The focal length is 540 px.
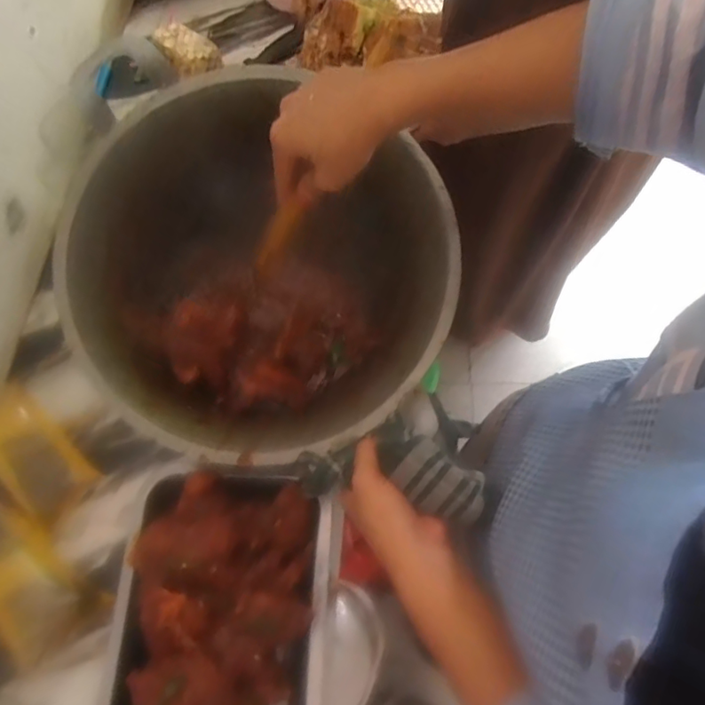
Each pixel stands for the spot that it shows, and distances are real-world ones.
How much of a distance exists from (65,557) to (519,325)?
100.9 cm

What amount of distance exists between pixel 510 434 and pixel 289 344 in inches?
8.86

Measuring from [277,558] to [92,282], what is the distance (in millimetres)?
310

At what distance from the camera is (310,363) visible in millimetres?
544

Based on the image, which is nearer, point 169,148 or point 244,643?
point 244,643

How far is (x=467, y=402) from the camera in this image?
1.272 meters

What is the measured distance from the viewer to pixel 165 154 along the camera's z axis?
1.746ft

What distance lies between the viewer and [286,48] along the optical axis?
0.756m

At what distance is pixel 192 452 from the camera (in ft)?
1.609

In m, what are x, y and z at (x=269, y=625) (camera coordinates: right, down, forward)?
(-0.068, 0.225, 0.449)

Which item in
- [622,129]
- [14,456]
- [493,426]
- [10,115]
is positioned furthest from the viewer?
[10,115]

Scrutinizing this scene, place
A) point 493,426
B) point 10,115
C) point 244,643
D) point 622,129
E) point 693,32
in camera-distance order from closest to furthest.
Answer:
point 693,32 → point 622,129 → point 244,643 → point 493,426 → point 10,115

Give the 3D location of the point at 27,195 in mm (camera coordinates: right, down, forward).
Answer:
(-376, -181, 631)

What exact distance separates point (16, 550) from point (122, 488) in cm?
10.3

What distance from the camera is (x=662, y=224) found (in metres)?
0.627

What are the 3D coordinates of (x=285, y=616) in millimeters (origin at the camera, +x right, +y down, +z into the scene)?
(-56, 221, 456)

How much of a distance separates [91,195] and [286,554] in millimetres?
381

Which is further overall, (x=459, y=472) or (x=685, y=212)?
(x=685, y=212)

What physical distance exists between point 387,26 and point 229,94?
0.209m

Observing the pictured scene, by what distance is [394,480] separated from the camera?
1.365 feet

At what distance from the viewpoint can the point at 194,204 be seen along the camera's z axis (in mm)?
563

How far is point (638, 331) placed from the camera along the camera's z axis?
582 millimetres

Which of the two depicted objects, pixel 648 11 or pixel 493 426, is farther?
pixel 493 426
